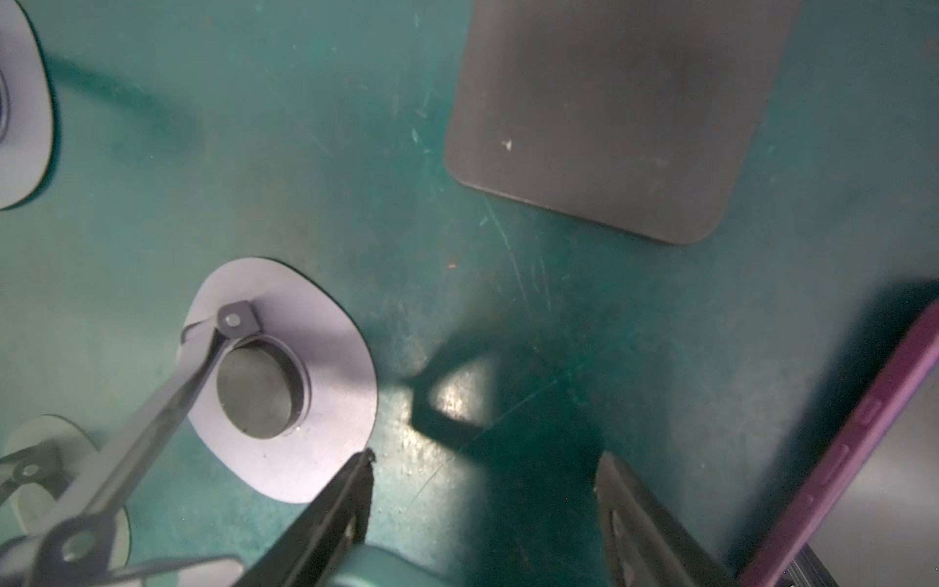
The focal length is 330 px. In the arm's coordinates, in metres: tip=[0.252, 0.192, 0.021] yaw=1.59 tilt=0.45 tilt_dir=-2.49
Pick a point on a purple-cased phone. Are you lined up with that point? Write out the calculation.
Purple-cased phone: at (859, 432)
Spot straight below the gripper: (491, 450)
Error right in the picture ≈ 0.088 m
Error up in the picture ≈ 0.019 m
Picture right, in the arm's axes = (cos(yaw), sin(yaw)) = (cos(1.59), sin(1.59)) = (-0.019, 1.000)
Picture up, in the arm's axes = (-sin(yaw), cos(yaw)) = (-1.000, -0.019)
Move = error right × picture right + error up × picture up = 0.088 × (-0.019, 1.000) + 0.019 × (-1.000, -0.019) = (-0.021, 0.088) m
Target = tip + move = (0.252, 0.192) + (-0.021, 0.088) = (0.231, 0.280) m
Distance to move = √((-0.021)² + 0.088²) = 0.090 m
Lined up (within 0.02 m)? 0.090 ≥ 0.02, so no
